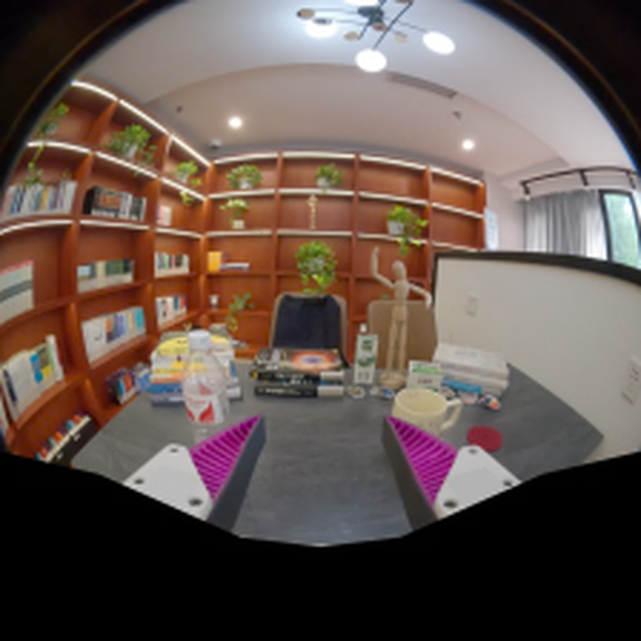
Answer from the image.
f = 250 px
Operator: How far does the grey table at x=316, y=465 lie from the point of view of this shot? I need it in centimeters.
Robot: About 36.3 cm.
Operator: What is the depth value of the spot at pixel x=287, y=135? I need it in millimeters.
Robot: About 2052 mm.
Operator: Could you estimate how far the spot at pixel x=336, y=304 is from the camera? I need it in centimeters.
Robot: About 119.1 cm.
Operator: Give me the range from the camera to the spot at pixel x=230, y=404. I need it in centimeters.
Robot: About 52.3 cm.
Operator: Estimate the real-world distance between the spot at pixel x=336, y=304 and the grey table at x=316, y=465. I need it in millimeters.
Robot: About 888 mm.
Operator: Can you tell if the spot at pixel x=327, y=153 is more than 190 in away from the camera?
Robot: No.
